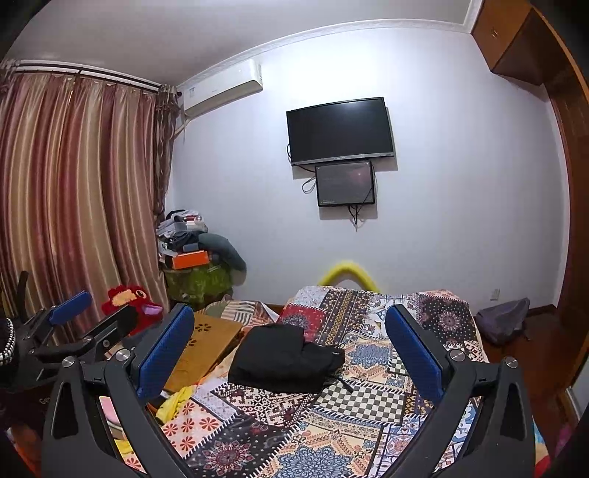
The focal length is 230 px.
Question: what's the real distance point [211, 126] to point [252, 145]
Answer: 1.7 ft

Question: What depth does the camera see point [160, 292] at?
Answer: 5.3 ft

Question: how far is point [313, 88] from point [300, 270] in real life
Answer: 4.7 ft

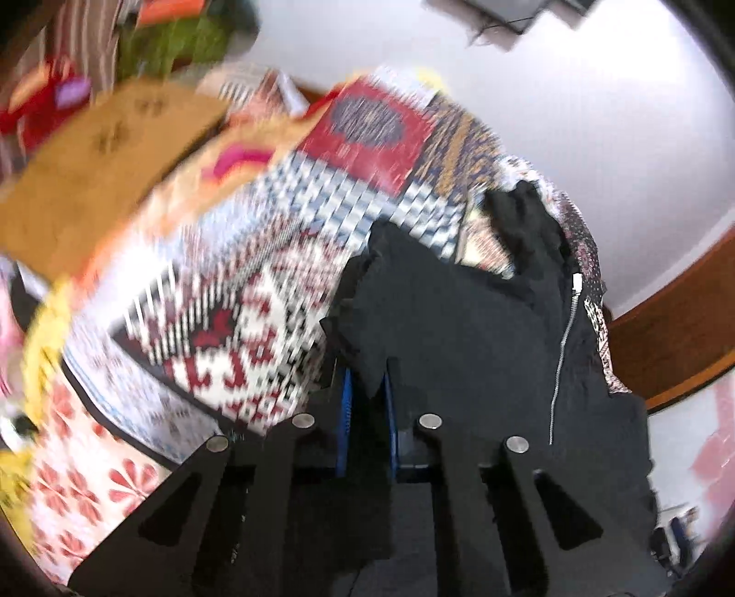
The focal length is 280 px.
Question: what's the real distance point [525, 512] to point [175, 324]
Answer: 0.6 ft

Question: What depth does the camera see point [467, 215] at?
Answer: 1.1 ft

Question: how far is point [467, 215] from point [428, 59] in real life
Answer: 3.4 ft

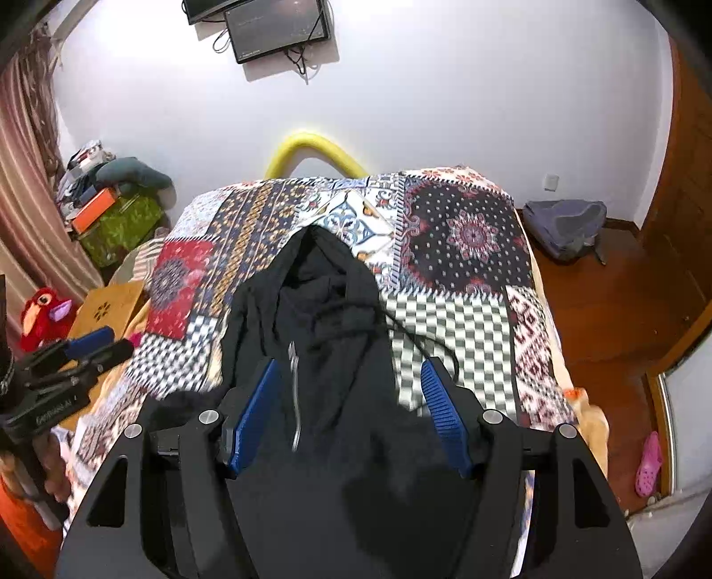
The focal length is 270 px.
Question: what's the real distance point [540, 398] to point [529, 321]
Answer: 0.4 ft

Question: What depth does the camera see point [214, 336] at?
Answer: 1.2 ft

Question: how far is point [526, 141] from point [294, 301] in real life
Answer: 4.3 ft

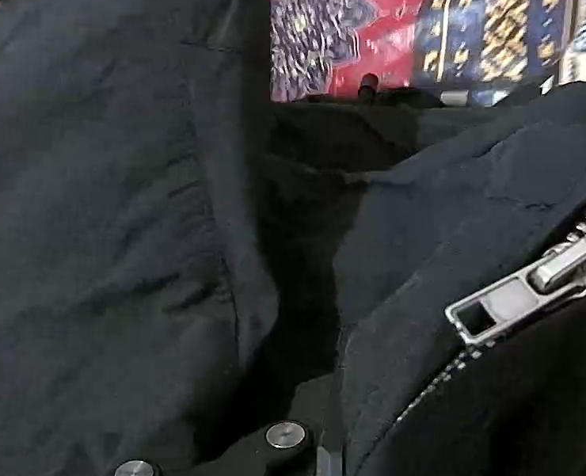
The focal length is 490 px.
Question: what's the real distance point [424, 66] to point [530, 73]
Answer: 0.2 ft

Question: What depth does the camera see point [466, 19] at?
Answer: 0.8 ft

Question: how far is point [452, 69] from point [549, 45] in real life
Answer: 0.2 ft

